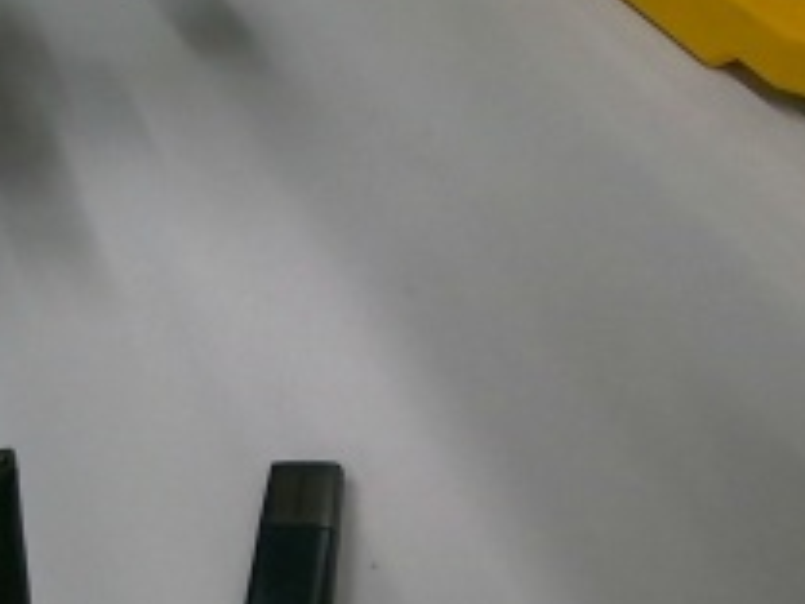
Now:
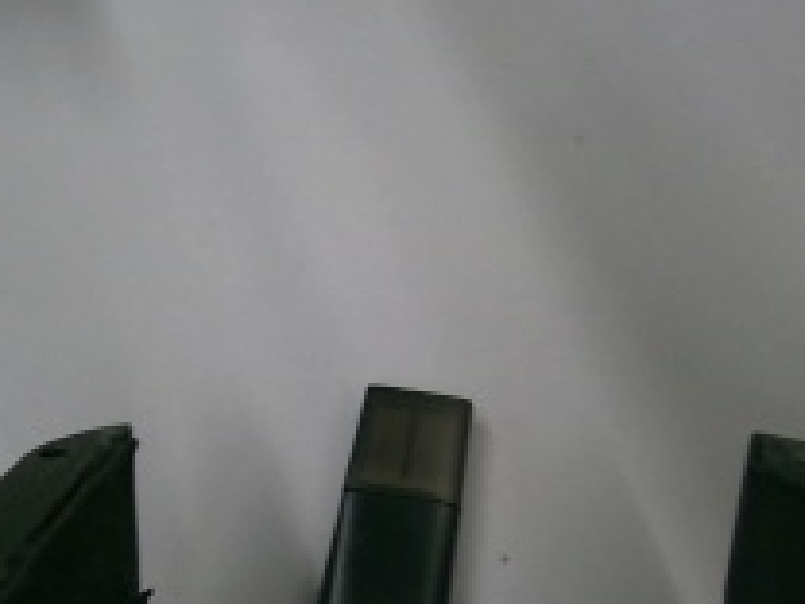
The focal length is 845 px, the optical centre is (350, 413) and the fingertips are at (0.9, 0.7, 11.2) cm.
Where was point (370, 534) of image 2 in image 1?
[277, 554]
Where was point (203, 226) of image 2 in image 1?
[160, 375]
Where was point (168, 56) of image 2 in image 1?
[133, 259]
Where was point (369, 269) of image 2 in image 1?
[272, 391]
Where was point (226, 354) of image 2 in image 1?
[179, 458]
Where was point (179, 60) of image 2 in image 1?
[141, 262]
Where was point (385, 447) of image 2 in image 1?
[283, 499]
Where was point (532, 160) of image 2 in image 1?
[378, 307]
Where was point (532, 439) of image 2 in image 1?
[386, 485]
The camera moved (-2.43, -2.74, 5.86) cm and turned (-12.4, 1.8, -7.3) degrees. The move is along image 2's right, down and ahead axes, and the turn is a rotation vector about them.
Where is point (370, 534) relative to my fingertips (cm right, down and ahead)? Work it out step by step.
Same point in image 1: (277, 554)
Lens distortion: small
Corrected for the turn = (277, 554) rotated by (12.4, -1.8, 7.3) degrees = (246, 358)
Shift in y = 358 - 534 = -176 px
Pixels from centre = 358 - 413 = -55 px
Depth = (focal length * move down - pixels from centre * move ahead) / shift = (845 * (-2.74) - (-55) * 5.86) / (-176) = (-2315.3 - (-322.3)) / (-176) = -1993 / (-176) = 11.3 cm
Right of the camera = (x - centre x) * depth / focal length = (370 - 350) * 11.3 / 845 = 0.3 cm
Down from the camera = (y - centre y) * depth / focal length = (534 - 413) * 11.3 / 845 = 1.6 cm
From the fingertips = (right, down, depth) - fingertips = (0.3, 1.6, 11.3) - (0.9, 0.7, 11.2) = (-0.6, 0.9, 0.1) cm
If I closed now, would that point be between the fingertips? yes
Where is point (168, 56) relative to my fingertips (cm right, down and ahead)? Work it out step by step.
Same point in image 1: (133, 259)
Lens distortion: small
Corrected for the turn = (133, 259) rotated by (12.4, -1.8, 7.3) degrees = (123, 26)
Shift in x = 123 - 168 = -45 px
Pixels from centre = 123 - 350 = -227 px
Depth = (focal length * move right - pixels from centre * move ahead) / shift = (845 * (-2.43) - (-227) * 5.86) / (-45) = (-2053.35 - (-1330.22)) / (-45) = -723.13 / (-45) = 16.1 cm
Right of the camera = (x - centre x) * depth / focal length = (168 - 350) * 16.1 / 845 = -3.5 cm
Down from the camera = (y - centre y) * depth / focal length = (56 - 413) * 16.1 / 845 = -6.8 cm
From the fingertips = (right, down, depth) - fingertips = (-3.5, -6.8, 16.1) - (0.9, 0.7, 11.2) = (-4.4, -7.5, 4.9) cm
If I closed now, would that point be between the fingertips? no
